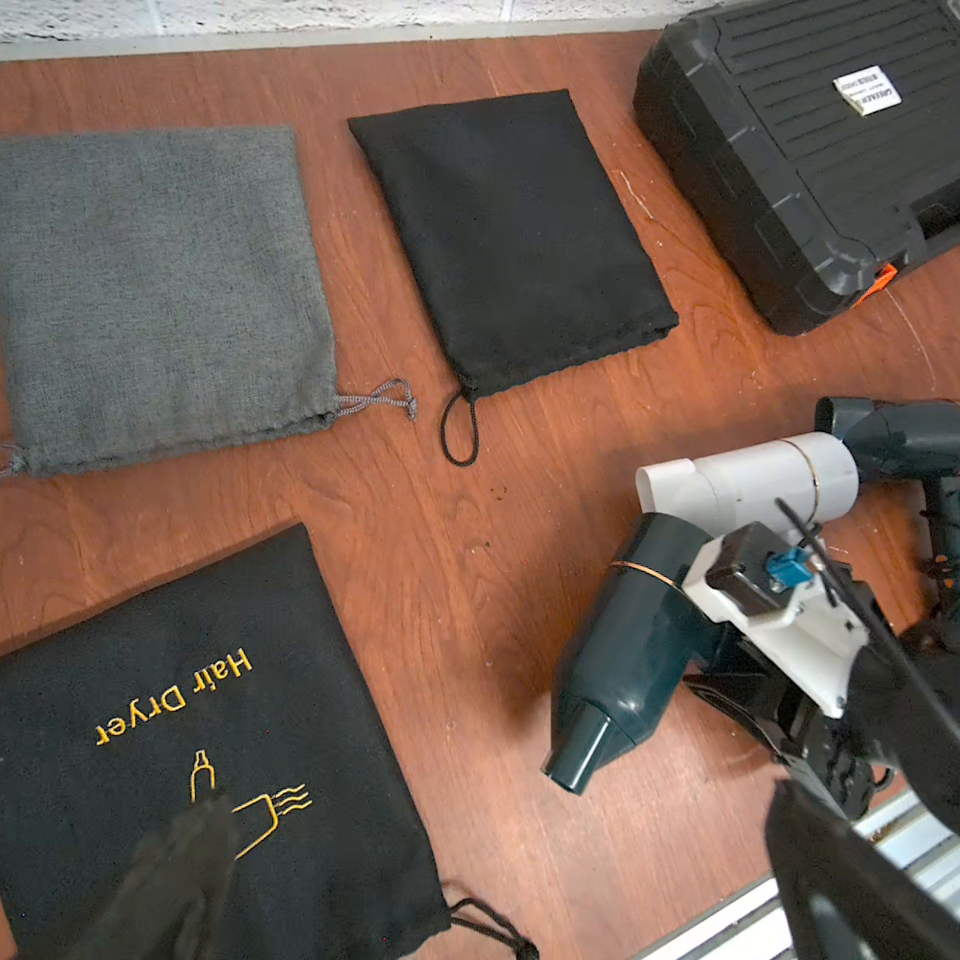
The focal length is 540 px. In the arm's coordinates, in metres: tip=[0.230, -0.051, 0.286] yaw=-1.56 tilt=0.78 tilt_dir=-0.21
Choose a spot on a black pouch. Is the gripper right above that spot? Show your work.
Black pouch: pixel (530, 265)
Spot straight below the gripper: (416, 704)
Error right in the image ≈ 0.077 m
Error up in the image ≈ 0.314 m
Image right, in the arm's axes = (cos(yaw), sin(yaw)) = (cos(-1.56), sin(-1.56)) = (0.011, -1.000)
Image up, in the arm's axes = (-sin(yaw), cos(yaw)) = (1.000, 0.011)
Move = error right * image right + error up * image up = 0.077 * (0.011, -1.000) + 0.314 * (1.000, 0.011) = (0.315, -0.074) m
Goal = tip + move = (0.230, -0.051) + (0.315, -0.074) = (0.545, -0.125) m
Length of the move = sqrt(0.315^2 + (-0.074)^2) = 0.324 m
Lined up (within 0.02 m)? 0.324 >= 0.02, so no
